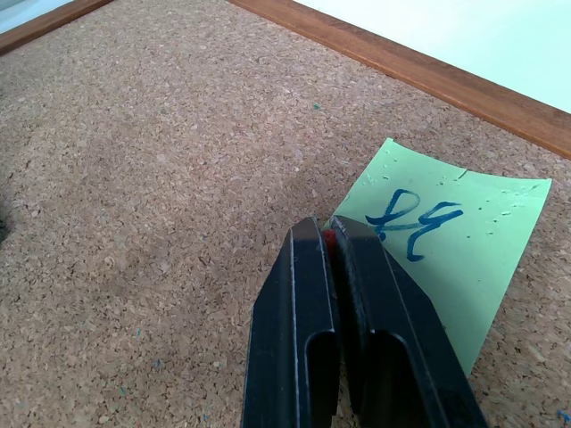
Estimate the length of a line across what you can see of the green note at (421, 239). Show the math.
Real span ≈ 5.0 cm
Edges: (341, 204), (510, 278)
Span in pixels = √((510 - 341)² + (278 - 204)²) = 184 px
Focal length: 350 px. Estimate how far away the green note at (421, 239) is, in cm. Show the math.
Depth = focal length · real span / span in pixels = 350 · 5.0 / 184 = 9.5 cm
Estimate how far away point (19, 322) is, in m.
0.101
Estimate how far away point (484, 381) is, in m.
0.081
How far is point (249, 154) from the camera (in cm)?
12.8
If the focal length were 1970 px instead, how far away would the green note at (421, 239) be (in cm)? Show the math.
Depth = focal length · real span / span in pixels = 1970 · 5.0 / 184 = 53.5 cm
